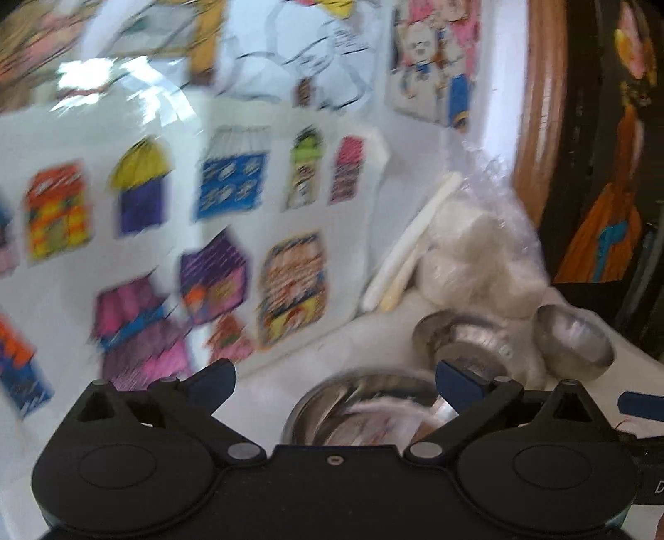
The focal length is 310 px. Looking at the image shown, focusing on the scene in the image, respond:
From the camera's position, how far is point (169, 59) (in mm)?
129

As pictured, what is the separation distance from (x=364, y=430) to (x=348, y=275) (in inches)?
6.61

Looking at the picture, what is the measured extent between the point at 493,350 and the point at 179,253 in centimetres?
34.9

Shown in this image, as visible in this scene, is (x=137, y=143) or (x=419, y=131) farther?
(x=419, y=131)

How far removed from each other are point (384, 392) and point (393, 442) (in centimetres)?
4.5

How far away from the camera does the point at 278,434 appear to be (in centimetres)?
21.7

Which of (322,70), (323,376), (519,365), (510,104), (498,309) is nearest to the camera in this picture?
(322,70)

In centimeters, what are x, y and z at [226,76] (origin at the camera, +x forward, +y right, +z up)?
(16.1, -6.6, 12.3)

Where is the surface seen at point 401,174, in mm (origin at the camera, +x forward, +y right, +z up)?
(346, 81, 112)

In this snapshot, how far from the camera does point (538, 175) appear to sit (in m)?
0.46

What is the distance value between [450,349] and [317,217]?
20.6 cm

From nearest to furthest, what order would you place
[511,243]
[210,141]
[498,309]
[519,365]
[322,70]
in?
1. [210,141]
2. [322,70]
3. [519,365]
4. [511,243]
5. [498,309]

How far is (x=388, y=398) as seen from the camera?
0.778 ft

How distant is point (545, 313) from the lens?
33.0 centimetres

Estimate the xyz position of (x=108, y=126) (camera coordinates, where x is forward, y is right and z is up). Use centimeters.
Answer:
(12.2, -11.9, 7.9)

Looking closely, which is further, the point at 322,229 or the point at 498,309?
the point at 498,309

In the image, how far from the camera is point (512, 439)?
5.4 cm

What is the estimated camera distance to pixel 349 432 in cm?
21.3

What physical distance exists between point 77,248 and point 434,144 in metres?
0.40

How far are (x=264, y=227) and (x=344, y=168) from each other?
0.10 m

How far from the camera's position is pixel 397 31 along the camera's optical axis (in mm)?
245

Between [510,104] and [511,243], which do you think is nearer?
[511,243]

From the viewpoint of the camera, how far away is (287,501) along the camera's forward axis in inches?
1.71
